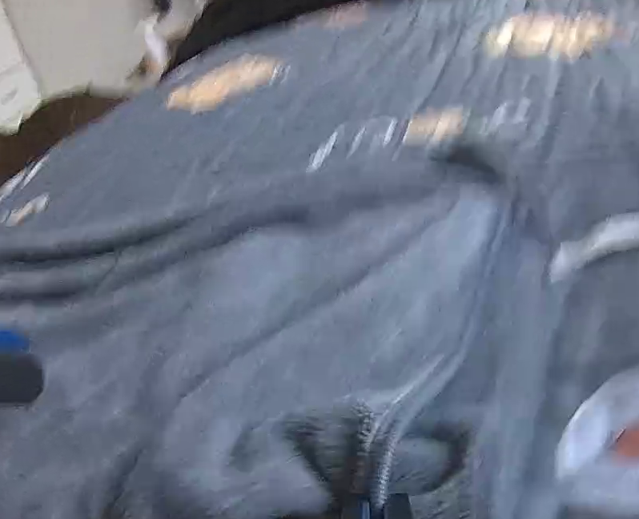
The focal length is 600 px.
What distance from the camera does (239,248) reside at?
33.3 centimetres

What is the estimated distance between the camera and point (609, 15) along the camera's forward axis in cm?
82.0

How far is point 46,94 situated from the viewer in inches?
96.60

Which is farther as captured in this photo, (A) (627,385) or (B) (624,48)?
(B) (624,48)

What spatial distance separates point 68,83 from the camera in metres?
2.390

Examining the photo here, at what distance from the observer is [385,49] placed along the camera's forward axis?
897 mm

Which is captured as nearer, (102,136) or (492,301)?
(492,301)

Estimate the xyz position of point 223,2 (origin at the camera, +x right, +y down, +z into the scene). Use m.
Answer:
(-0.290, -0.765, 1.630)

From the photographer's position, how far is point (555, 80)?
58.0cm

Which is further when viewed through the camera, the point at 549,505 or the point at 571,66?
the point at 571,66

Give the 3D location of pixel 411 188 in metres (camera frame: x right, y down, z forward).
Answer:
(0.053, -0.043, 0.348)

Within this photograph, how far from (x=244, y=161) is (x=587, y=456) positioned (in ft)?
1.539

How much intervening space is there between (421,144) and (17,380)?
395mm

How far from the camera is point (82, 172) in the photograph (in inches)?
30.72

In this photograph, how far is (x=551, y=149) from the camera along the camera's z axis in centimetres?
43.2

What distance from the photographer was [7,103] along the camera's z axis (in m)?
2.284

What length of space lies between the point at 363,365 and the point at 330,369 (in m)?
0.012

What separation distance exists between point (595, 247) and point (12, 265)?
0.465m

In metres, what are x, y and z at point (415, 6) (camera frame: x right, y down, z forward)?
(0.191, -0.551, 1.189)

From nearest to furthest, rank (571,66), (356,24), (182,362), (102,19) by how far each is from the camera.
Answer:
(182,362) → (571,66) → (356,24) → (102,19)

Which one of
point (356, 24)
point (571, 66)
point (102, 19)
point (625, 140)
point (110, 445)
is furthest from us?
point (102, 19)

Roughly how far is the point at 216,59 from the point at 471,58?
68.3 cm

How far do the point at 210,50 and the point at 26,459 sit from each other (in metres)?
1.478
